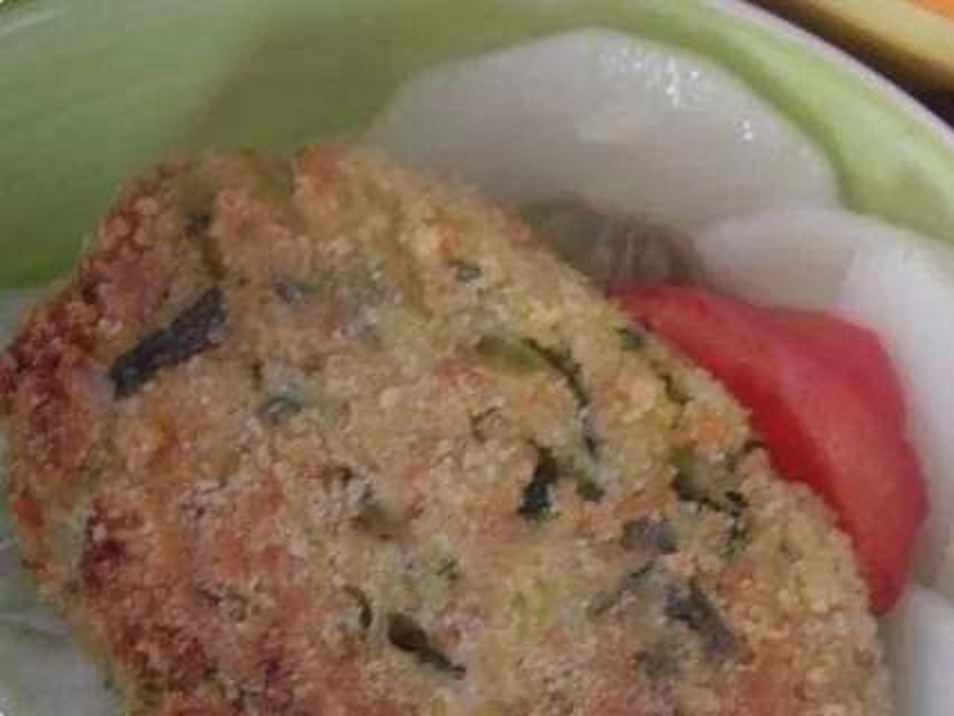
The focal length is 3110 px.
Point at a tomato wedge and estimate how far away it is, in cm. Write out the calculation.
Location: (811, 412)
Edges: (679, 287), (917, 533)
Size in the image = √((917 − 679)² + (533 − 287)²) = 342 px
Actual size ≈ 2.7 cm
Distance from the camera = focal length × actual size ÷ size in the image = 3110 × 2.7 ÷ 342 = 24.6 cm
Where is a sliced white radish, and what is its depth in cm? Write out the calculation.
Location: (605, 128)
Edges: (390, 106), (825, 159)
Size in the image = √((825 − 390)² + (159 − 106)²) = 438 px
Actual size ≈ 3.7 cm
Distance from the camera = focal length × actual size ÷ size in the image = 3110 × 3.7 ÷ 438 = 26.3 cm
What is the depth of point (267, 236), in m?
0.244
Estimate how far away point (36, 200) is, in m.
0.264
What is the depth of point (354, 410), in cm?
24.0
